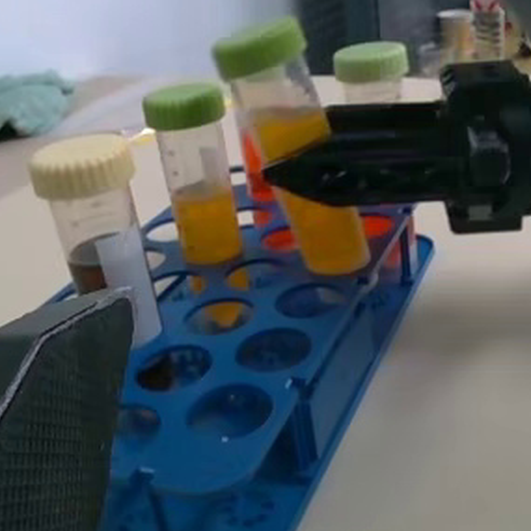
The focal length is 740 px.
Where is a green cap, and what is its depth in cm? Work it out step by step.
Pixel: (259, 49)
Endpoints: (215, 63), (302, 34)
Apparent size = sqrt((302 - 215)^2 + (63 - 34)^2) = 92 px
Actual size: about 4.4 cm
Distance from the camera = focal length * actual size / apparent size = 740 * 4.4 / 92 = 35.4 cm
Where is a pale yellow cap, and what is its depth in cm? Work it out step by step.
Pixel: (86, 166)
Endpoints: (30, 175), (131, 159)
Apparent size = sqrt((131 - 30)^2 + (175 - 159)^2) = 102 px
Actual size: about 3.4 cm
Distance from the camera = focal length * actual size / apparent size = 740 * 3.4 / 102 = 24.7 cm
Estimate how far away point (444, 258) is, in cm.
40.2
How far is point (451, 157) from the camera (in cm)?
27.5
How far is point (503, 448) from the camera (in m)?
0.268
